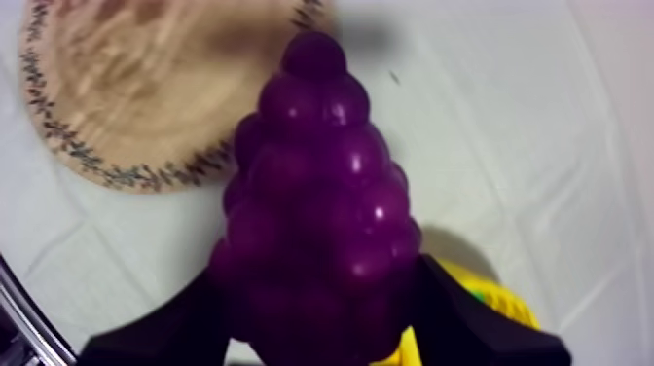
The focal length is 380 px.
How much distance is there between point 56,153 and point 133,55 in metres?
0.113

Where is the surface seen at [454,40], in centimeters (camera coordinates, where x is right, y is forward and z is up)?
(10.9, 32.5, 13.5)

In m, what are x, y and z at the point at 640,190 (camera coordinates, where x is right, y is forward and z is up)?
(0.418, 0.399, -0.008)

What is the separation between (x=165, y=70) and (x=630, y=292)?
2.158ft

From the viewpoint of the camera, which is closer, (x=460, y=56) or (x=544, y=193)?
(x=460, y=56)

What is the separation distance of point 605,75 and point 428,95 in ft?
0.815

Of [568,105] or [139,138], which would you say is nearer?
[139,138]

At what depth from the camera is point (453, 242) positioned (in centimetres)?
35.5

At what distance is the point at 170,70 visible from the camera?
28.7 cm

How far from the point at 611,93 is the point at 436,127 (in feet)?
0.833

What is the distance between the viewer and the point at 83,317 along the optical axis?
0.302 m

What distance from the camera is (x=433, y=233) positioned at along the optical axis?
13.73 inches

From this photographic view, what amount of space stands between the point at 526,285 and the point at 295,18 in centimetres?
36.8

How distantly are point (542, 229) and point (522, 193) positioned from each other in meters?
0.055

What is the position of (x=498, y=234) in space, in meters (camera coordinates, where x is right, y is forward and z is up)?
(0.166, 0.364, -0.051)

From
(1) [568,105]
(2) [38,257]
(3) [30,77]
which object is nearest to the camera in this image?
(3) [30,77]

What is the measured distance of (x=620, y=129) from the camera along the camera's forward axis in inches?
14.81

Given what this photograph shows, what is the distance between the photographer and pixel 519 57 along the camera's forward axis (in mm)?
338

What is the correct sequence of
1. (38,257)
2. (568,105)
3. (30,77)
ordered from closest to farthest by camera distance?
1. (30,77)
2. (38,257)
3. (568,105)

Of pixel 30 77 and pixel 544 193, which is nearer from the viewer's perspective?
pixel 30 77

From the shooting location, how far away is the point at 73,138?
0.898ft

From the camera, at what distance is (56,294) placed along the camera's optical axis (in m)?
0.294

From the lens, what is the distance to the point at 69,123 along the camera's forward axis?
272 mm
